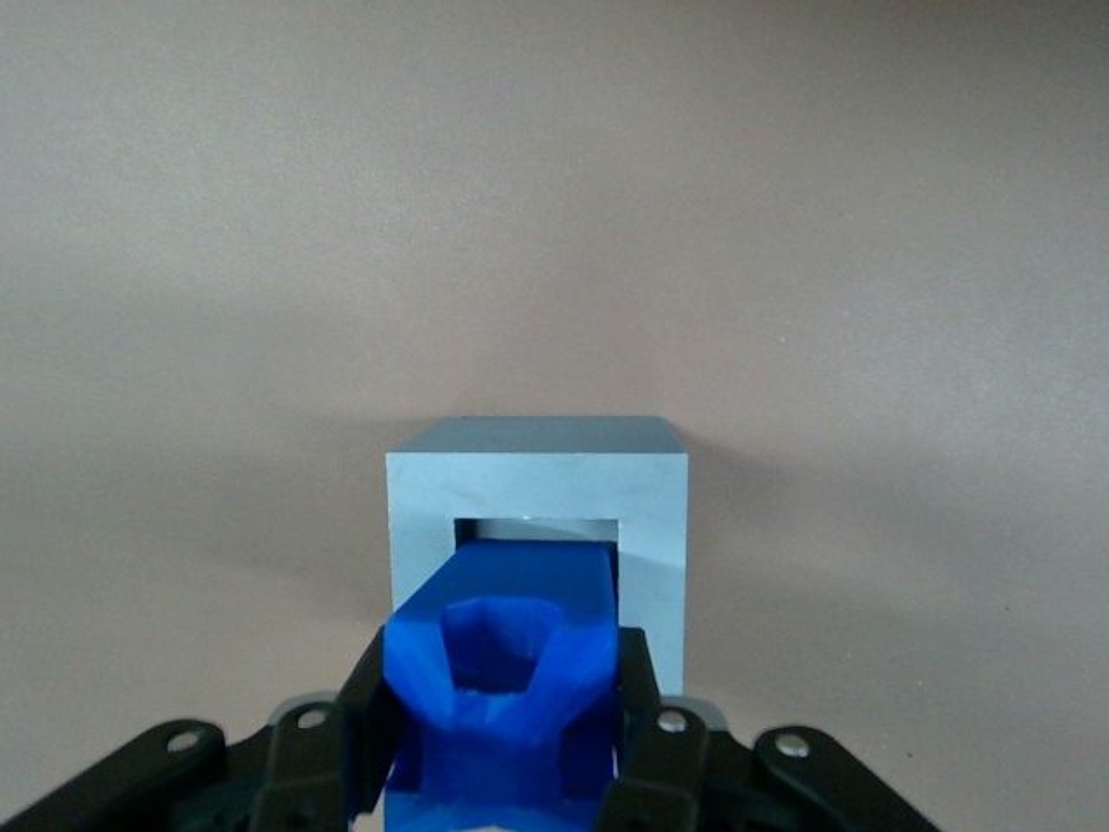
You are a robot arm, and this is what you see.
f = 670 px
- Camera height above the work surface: 27.0 cm.
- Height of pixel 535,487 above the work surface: 7.7 cm.
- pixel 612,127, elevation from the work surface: 0.0 cm.
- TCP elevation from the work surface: 12.4 cm.
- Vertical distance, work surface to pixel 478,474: 7.8 cm.
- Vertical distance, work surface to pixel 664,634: 7.9 cm.
